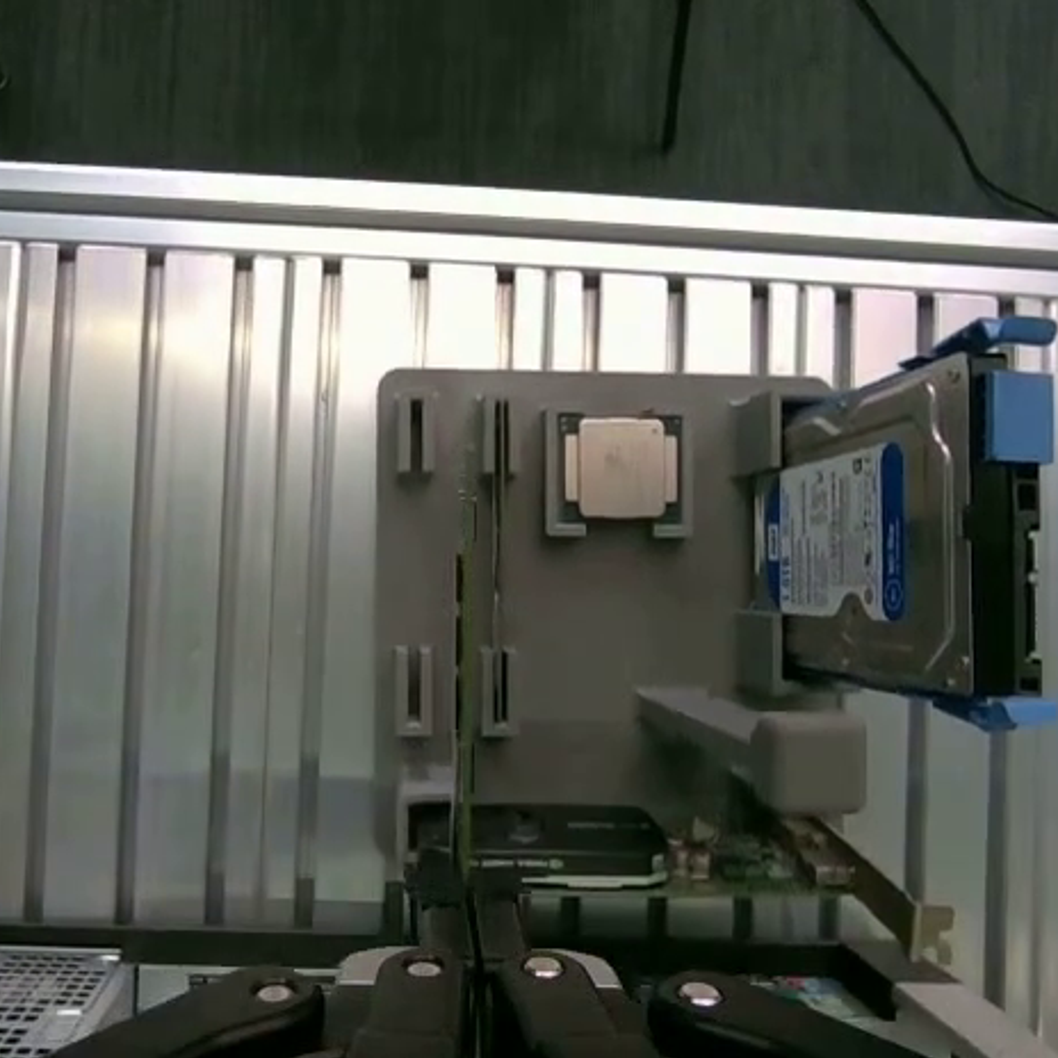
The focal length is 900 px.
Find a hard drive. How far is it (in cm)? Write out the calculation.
Position in the image: (901, 507)
Edges: (894, 689), (906, 372)
Apparent span = √((906 − 894)² + (689 − 372)²) = 317 px
True span ≈ 10.2 cm
Depth = focal length × true span ÷ apparent span = 900 × 10.2 ÷ 317 = 29.0 cm
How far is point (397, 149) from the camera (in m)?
1.270
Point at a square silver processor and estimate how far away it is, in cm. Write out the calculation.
Position in the image: (621, 461)
Edges: (564, 468), (678, 468)
Apparent span = 678 − 564 = 114 px
True span ≈ 5.0 cm
Depth = focal length × true span ÷ apparent span = 900 × 5.0 ÷ 114 = 39.5 cm
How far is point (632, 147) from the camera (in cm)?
129.2
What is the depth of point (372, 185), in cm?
41.1
